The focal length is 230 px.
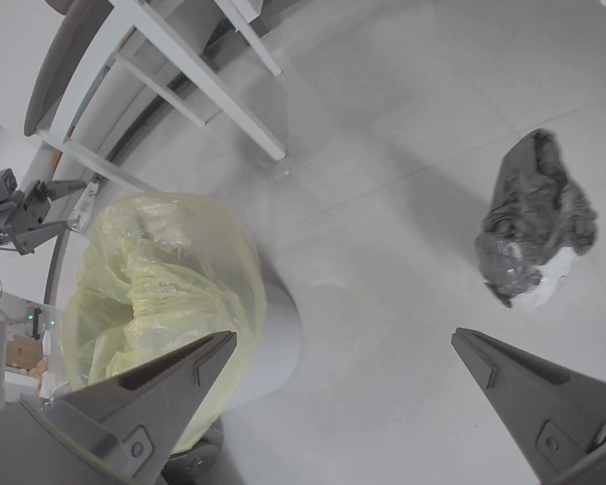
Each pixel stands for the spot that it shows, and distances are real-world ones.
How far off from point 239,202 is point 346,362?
1.295 ft

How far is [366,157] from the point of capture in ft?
1.245

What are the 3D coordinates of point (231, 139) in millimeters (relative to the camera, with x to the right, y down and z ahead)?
(-219, -300, 649)

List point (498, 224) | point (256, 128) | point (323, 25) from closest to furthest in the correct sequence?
point (498, 224), point (256, 128), point (323, 25)

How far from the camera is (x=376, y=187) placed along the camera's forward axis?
35.3 centimetres

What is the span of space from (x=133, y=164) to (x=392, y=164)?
4.939 feet

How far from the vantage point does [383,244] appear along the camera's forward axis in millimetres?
321

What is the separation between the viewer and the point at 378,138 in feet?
1.239

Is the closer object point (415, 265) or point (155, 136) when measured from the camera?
point (415, 265)

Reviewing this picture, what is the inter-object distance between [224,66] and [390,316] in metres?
1.315

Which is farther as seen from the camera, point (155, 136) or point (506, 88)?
point (155, 136)

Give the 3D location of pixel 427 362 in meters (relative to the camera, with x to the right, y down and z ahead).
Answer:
(0.147, 0.152, 0.247)

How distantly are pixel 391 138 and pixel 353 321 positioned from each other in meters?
0.307

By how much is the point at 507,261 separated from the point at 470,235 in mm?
123

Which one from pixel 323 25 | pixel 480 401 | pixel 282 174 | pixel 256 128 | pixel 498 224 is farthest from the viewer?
pixel 323 25

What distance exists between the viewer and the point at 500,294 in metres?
0.170

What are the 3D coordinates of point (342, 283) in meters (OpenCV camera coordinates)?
(0.057, 0.060, 0.339)

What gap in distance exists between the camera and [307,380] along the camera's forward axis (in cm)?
32.5

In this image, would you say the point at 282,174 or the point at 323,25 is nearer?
the point at 282,174

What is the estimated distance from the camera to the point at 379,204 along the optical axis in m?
0.342

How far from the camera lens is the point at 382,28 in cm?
48.3

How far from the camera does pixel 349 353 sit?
304 mm

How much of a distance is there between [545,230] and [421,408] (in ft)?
0.814
